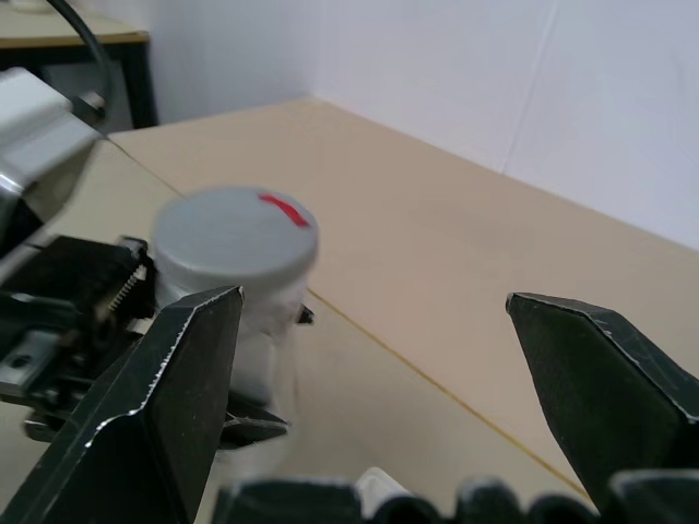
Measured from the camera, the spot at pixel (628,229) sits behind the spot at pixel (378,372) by 24.1 cm.
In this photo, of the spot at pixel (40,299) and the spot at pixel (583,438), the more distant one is the spot at pixel (40,299).
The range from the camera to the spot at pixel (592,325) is 7.2 cm.
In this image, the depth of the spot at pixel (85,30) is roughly 17.2 cm.
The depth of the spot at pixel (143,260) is 15.8 cm.
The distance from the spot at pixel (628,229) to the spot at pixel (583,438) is 59.6 cm.
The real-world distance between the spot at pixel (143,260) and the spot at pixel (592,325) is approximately 14.4 cm.
